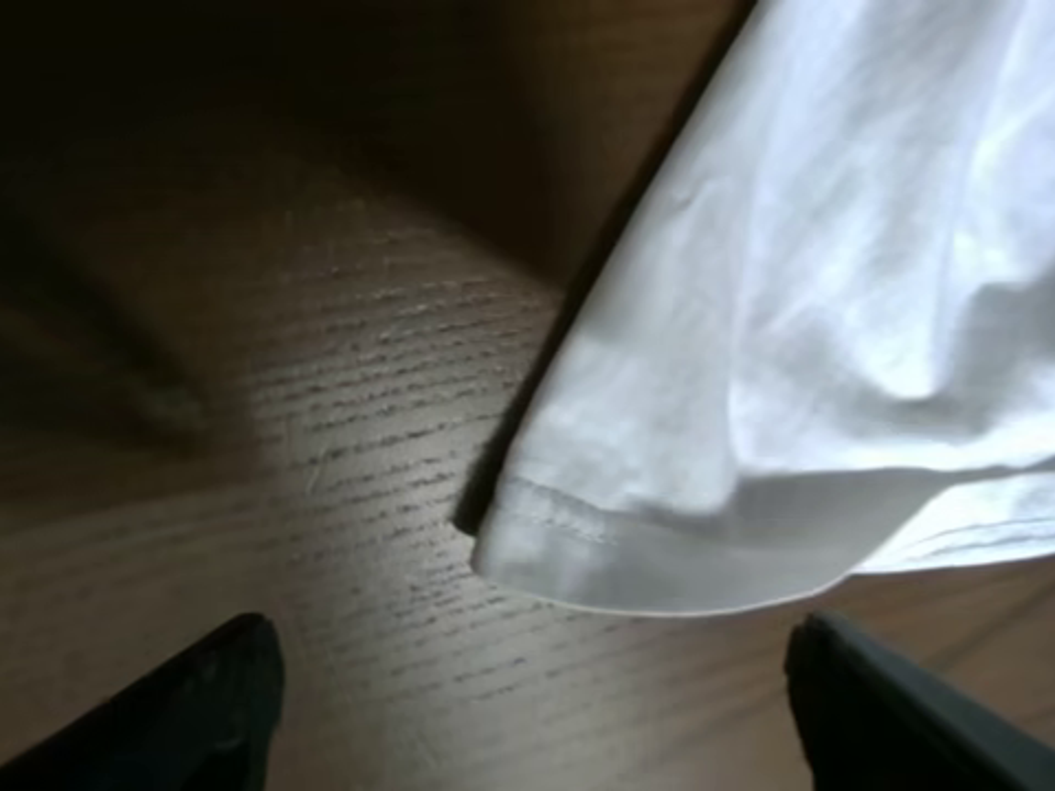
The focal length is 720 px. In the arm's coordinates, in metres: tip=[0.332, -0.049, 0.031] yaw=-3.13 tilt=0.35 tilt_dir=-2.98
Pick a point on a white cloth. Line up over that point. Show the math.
White cloth: pixel (891, 376)
Going straight down, the gripper lands at: (451, 489)
Error right in the picture ≈ 0.100 m
Error up in the picture ≈ 0.010 m
Picture right, in the arm's axes = (cos(yaw), sin(yaw)) = (cos(-3.13), sin(-3.13)) = (-1.000, -0.012)
Picture up, in the arm's axes = (-sin(yaw), cos(yaw)) = (0.012, -1.000)
Move = error right × picture right + error up × picture up = 0.100 × (-1.000, -0.012) + 0.010 × (0.012, -1.000) = (-0.100, -0.011) m
Target = tip + move = (0.332, -0.049) + (-0.100, -0.011) = (0.232, -0.060) m
Length of the move = √((-0.100)² + (-0.011)²) = 0.101 m
Lined up before moving (within 0.02 m)? 0.101 ≥ 0.02, so no
